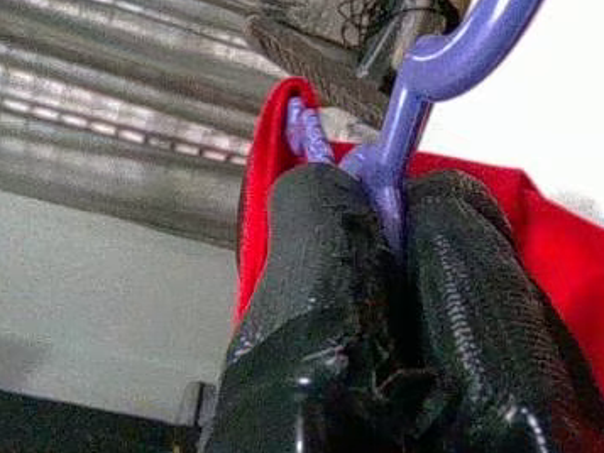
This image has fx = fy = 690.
How distant is the surface at <523, 21> from the surface at <342, 303>?
(A) 4.7 cm
(B) 3.3 cm
(C) 6.6 cm
(D) 9.4 cm
B
How distant is the surface at <285, 325> from the surface at <506, 267>?
(A) 2.4 cm
(B) 9.8 cm
(C) 4.8 cm
A
How distant is the surface at <379, 171> from the surface at <462, 381>?
(A) 3.4 cm
(B) 26.7 cm
(C) 13.5 cm
(D) 6.8 cm
A
For this image, determine the depth of the surface at <379, 286>.
(A) 3.6 cm
(B) 6.8 cm
B
Tell me the distance from the viewpoint to the surface at <379, 171>.
(A) 13.6 cm
(B) 8.9 cm
B
